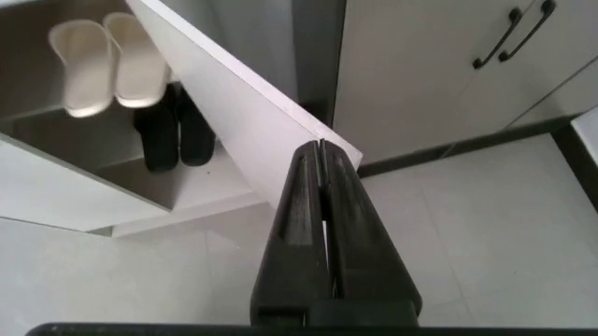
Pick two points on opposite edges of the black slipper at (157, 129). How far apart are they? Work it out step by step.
True size ≈ 8.7 cm
Opposite edges: (138, 131), (176, 128)
Size in the image = √((176 - 138)² + (131 - 128)²) = 38 px
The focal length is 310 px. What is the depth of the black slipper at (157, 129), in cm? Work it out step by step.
Distance = focal length × true size / size in the image = 310 × 8.7 / 38 = 71.0 cm
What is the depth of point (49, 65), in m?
0.531
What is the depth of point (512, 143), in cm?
111.5
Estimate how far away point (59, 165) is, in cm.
52.6
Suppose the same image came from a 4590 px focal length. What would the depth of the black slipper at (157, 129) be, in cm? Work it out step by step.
Distance = focal length × true size / size in the image = 4590 × 8.7 / 38 = 1050.9 cm
